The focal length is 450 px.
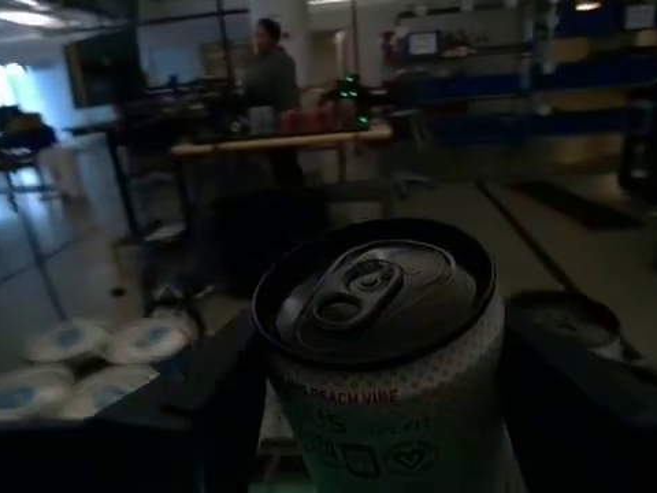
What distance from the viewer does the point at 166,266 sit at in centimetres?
288.3

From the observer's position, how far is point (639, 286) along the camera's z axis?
7.152 feet

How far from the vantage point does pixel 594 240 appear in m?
2.774

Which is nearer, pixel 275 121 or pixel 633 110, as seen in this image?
pixel 275 121

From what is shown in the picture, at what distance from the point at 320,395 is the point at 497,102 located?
15.961 feet

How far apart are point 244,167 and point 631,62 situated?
3.802 meters

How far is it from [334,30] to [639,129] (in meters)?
2.925

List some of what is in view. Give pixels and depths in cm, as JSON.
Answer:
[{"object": "held can", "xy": [382, 348], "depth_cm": 8.2}]

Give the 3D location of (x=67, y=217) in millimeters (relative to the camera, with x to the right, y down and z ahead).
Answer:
(-2459, -277, 4171)

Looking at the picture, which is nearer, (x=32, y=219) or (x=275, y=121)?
(x=275, y=121)

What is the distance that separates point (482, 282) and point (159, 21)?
5.266 meters

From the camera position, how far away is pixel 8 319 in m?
2.452

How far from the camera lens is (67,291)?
269.1 centimetres

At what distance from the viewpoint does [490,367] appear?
84 mm

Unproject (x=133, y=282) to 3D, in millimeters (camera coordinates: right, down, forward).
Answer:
(-1193, 222, 2713)

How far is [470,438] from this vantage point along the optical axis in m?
0.085

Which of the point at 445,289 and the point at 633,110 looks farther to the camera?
the point at 633,110

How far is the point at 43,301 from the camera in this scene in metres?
2.607
